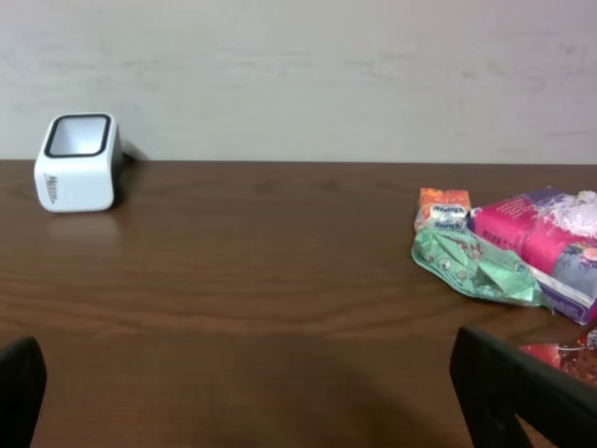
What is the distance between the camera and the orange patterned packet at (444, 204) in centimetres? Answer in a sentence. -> The distance from the camera to the orange patterned packet at (444, 204) is 43.5 centimeters.
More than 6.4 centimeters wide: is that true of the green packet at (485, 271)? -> no
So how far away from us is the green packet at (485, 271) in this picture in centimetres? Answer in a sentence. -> Seen from the camera, the green packet at (485, 271) lies at a depth of 32.3 centimeters.
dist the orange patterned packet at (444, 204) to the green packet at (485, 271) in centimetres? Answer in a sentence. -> The Euclidean distance from the orange patterned packet at (444, 204) to the green packet at (485, 271) measures 12.8 centimeters.
